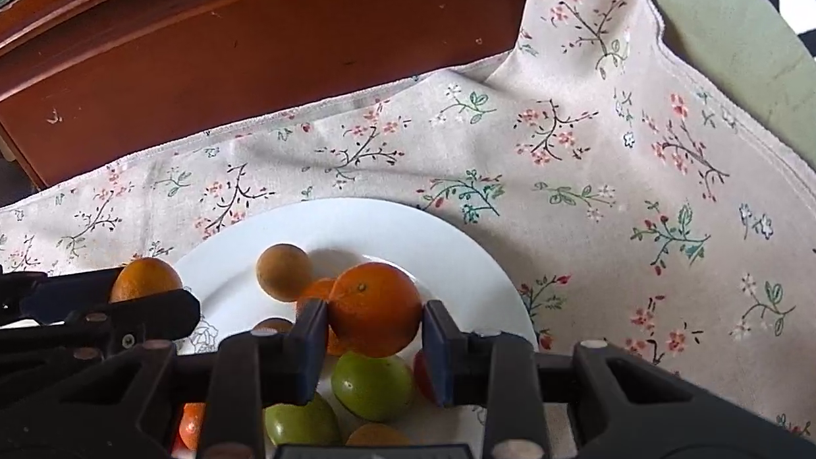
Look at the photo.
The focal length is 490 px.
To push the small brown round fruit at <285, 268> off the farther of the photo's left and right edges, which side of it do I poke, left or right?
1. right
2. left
2. left
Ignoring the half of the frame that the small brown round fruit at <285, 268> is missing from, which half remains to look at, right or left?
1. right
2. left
2. left
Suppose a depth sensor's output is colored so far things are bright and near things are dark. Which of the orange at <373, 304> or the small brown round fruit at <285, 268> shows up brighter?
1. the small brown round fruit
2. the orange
1. the small brown round fruit
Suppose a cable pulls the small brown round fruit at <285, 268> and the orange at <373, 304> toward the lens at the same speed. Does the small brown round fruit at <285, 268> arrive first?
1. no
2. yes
1. no
